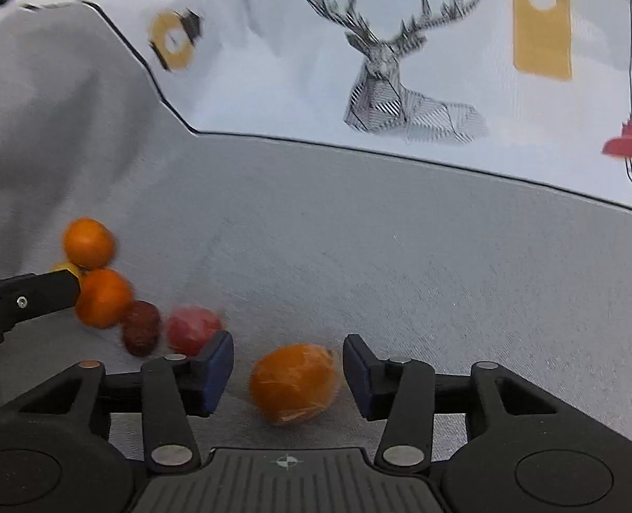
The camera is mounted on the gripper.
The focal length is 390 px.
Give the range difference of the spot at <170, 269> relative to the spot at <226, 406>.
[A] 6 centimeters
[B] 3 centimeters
A

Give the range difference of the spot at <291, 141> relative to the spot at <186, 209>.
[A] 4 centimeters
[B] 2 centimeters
A

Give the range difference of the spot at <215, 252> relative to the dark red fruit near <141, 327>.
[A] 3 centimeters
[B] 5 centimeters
B

